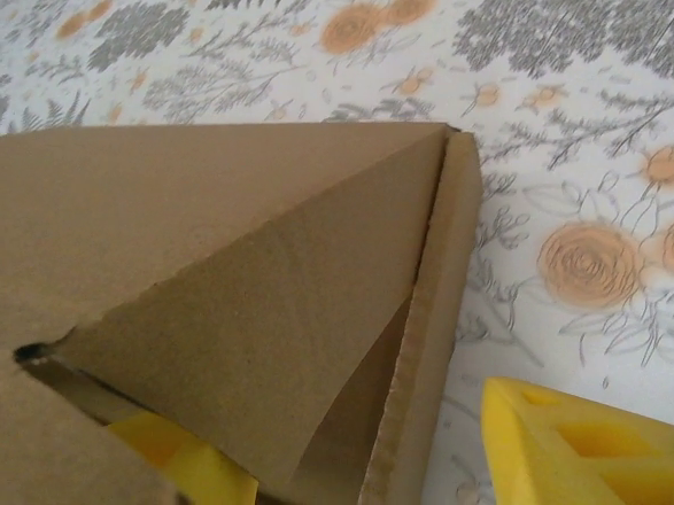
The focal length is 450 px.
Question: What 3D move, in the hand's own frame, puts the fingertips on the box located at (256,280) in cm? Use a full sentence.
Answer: The end effector reaches the box located at (256,280) with its fingertips after moving 2.3 centimetres to the left, 2.5 centimetres up and 0.7 centimetres forward.

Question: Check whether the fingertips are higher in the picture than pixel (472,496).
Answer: Yes.

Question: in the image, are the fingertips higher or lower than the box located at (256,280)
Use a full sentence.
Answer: In the image, the fingertips appear lower than the box located at (256,280).

